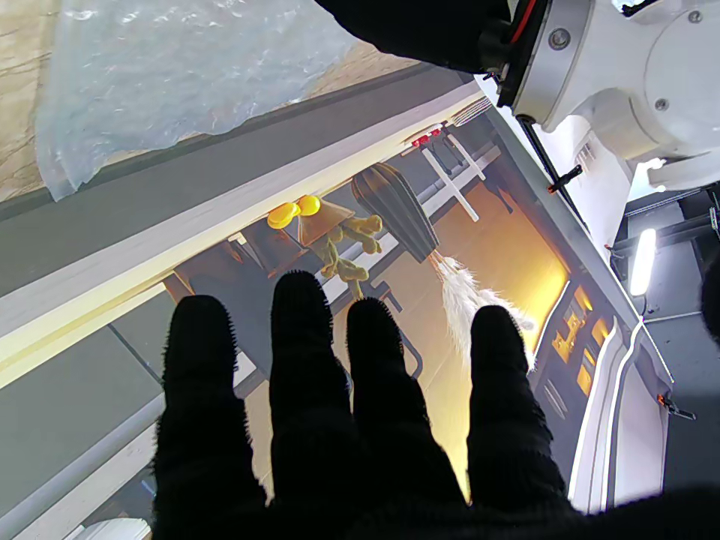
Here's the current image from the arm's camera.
The z-distance from the camera to point 526,346 is 80.4 cm.
Of the pair point 582,280 and point 400,298, the one farther out is point 582,280.
The photo places point 550,97 at a depth of 23.4 cm.
For point 543,350 versus point 251,99, closer to the camera is point 251,99.
The segment joining point 550,97 and point 262,186 has a length of 43.7 cm.
From where the picture was taken, point 262,186 is about 59.2 cm away.
